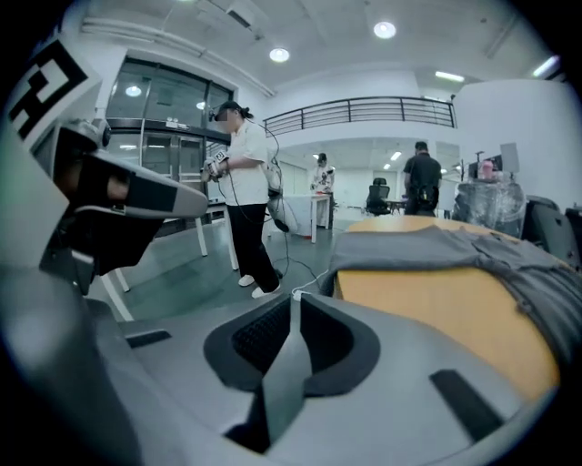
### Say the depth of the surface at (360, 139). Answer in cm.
~326 centimetres

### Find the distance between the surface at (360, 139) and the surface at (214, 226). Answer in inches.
~188 inches

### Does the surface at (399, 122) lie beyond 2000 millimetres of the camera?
Yes

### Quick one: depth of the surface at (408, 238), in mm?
~248 millimetres

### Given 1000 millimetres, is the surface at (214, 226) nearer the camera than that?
No

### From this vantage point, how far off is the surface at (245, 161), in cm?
~86 centimetres

